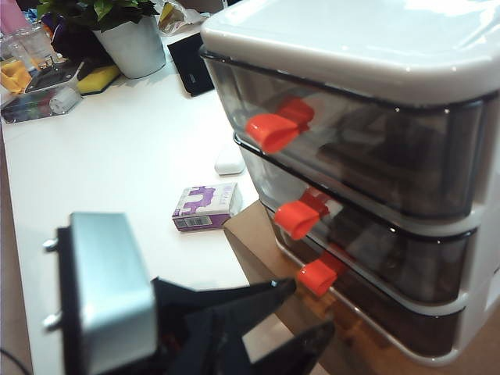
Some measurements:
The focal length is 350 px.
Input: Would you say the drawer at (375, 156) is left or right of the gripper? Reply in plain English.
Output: The answer is right.
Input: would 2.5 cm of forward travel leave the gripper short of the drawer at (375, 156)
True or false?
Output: true
